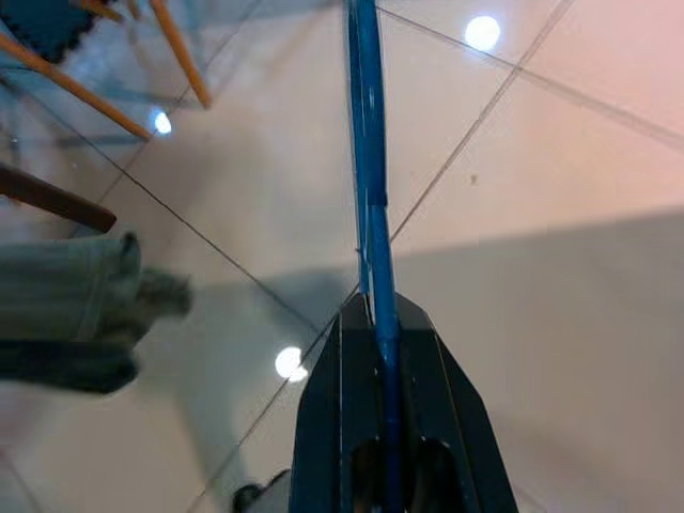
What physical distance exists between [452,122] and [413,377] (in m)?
0.80

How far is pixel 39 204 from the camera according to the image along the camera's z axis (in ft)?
2.63

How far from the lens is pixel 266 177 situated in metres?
0.86

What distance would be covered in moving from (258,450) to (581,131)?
30.95 inches

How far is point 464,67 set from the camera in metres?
0.83

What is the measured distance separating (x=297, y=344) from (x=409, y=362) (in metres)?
0.71

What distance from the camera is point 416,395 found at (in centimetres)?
7.0

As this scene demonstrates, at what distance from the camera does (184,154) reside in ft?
3.08

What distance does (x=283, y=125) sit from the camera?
2.878 feet

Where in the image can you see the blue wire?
(369, 183)

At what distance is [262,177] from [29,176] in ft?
1.37

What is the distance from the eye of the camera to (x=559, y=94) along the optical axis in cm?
77.2

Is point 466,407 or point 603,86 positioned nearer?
point 466,407

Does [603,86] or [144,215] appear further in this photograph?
[144,215]

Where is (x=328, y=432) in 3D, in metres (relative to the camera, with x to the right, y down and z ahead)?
(-0.003, 0.028, 0.067)

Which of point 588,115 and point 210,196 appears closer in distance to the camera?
point 588,115

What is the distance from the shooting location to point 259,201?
2.787 feet

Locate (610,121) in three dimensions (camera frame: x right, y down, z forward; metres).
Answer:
(0.458, -0.221, 0.740)
